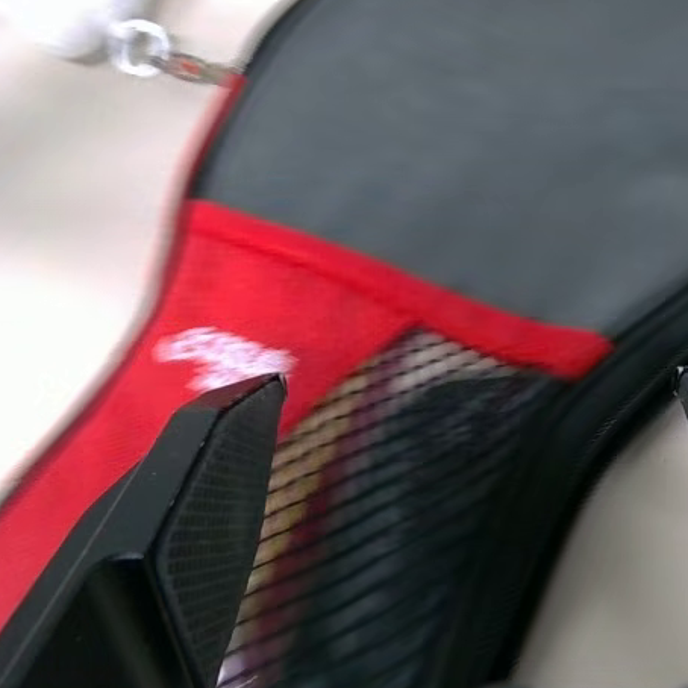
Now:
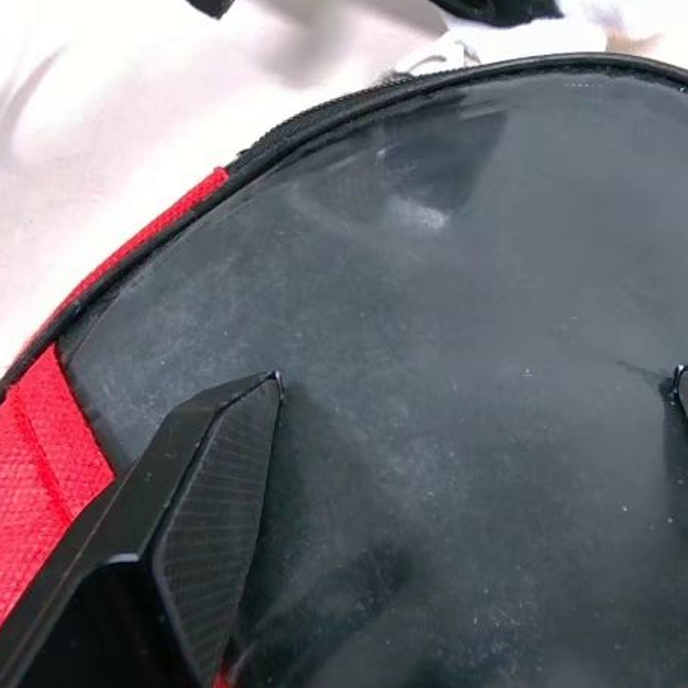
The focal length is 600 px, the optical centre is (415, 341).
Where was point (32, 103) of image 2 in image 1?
out of view
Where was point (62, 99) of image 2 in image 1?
out of view
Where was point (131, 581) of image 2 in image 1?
on the gripper
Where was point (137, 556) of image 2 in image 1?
on the gripper
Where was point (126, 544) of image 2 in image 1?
on the gripper
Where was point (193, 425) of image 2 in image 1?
on the gripper
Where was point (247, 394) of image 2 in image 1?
on the gripper
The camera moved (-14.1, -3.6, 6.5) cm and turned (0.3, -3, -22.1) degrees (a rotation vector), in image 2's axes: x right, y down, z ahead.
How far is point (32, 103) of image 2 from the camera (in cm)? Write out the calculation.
In image 1: out of view, so can't triangulate
Estimated depth ≈ 19.6 cm
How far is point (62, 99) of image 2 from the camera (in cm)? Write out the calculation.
In image 1: out of view, so can't triangulate
Estimated depth ≈ 19.6 cm
